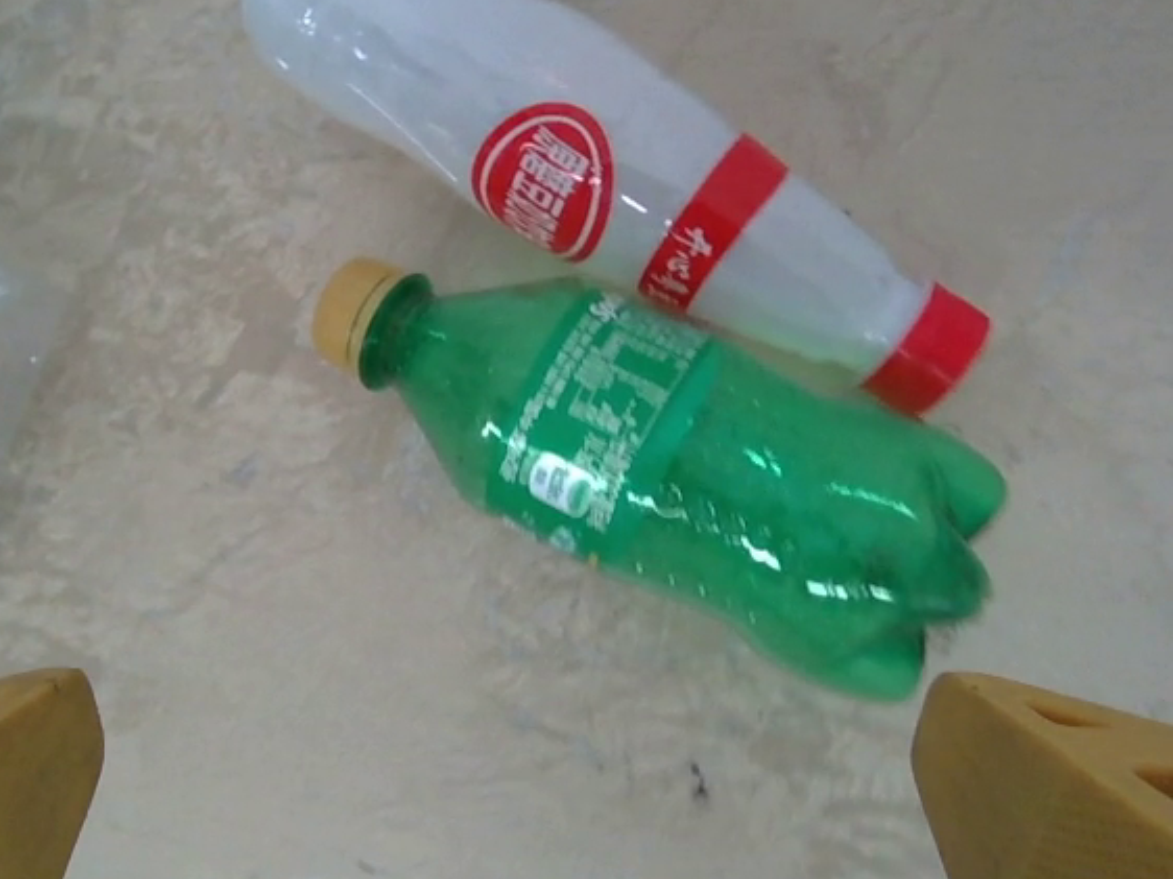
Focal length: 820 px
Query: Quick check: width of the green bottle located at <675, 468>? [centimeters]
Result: 5.6
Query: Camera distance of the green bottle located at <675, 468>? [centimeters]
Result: 16.5
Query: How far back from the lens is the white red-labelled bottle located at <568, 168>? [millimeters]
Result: 193
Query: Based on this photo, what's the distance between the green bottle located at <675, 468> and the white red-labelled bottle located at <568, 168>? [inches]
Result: 3.0
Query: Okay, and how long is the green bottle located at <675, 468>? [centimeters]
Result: 15.8
